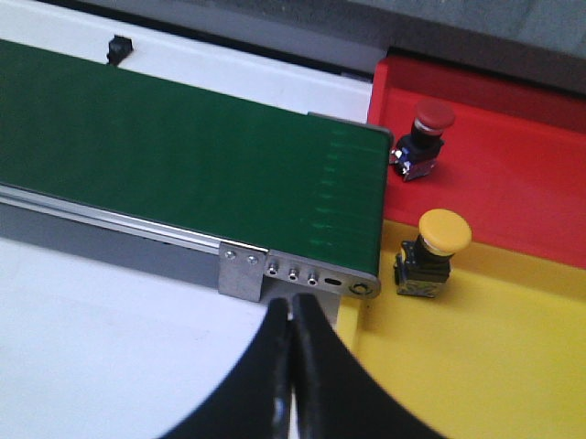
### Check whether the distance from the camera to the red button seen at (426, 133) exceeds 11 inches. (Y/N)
Y

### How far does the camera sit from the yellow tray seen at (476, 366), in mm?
342 millimetres

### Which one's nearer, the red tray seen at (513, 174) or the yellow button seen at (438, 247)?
The yellow button

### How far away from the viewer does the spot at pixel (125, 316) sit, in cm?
33.6 centimetres

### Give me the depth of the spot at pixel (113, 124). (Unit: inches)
14.2 inches

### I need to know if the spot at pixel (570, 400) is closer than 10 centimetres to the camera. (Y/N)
N

